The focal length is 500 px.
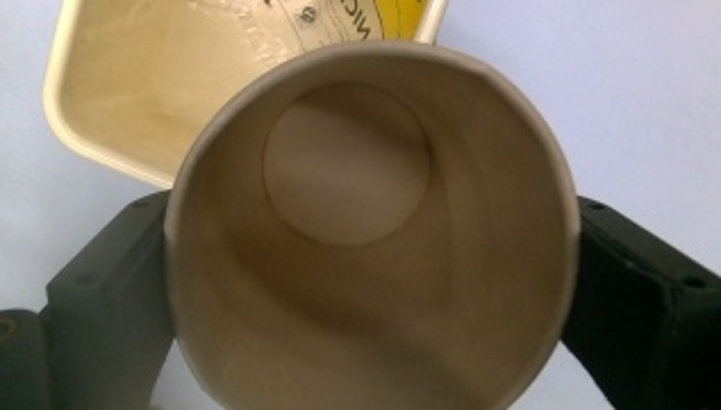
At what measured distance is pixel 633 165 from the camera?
404 mm

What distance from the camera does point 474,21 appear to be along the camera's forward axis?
36.1cm

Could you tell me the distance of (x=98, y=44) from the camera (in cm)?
23.3

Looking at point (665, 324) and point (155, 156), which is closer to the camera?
point (665, 324)

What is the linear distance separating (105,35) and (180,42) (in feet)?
0.325

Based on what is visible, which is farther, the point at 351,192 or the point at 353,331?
the point at 351,192

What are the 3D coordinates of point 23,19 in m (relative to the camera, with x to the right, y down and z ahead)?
(-0.238, -0.131, 0.324)

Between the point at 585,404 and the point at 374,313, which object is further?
the point at 585,404

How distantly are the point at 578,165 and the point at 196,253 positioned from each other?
14.67 inches

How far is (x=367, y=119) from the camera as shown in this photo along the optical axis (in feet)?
0.469

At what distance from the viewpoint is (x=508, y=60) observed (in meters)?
0.372

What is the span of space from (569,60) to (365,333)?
335 millimetres

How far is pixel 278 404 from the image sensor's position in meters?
0.086

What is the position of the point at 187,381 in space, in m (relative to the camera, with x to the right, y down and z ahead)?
(-0.147, 0.149, 0.411)

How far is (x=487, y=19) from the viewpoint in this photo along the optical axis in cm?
36.2

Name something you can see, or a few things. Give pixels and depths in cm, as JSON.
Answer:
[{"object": "cup", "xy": [369, 247], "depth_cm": 15.8}]

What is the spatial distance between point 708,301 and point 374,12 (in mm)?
258

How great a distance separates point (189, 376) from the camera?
1.347ft
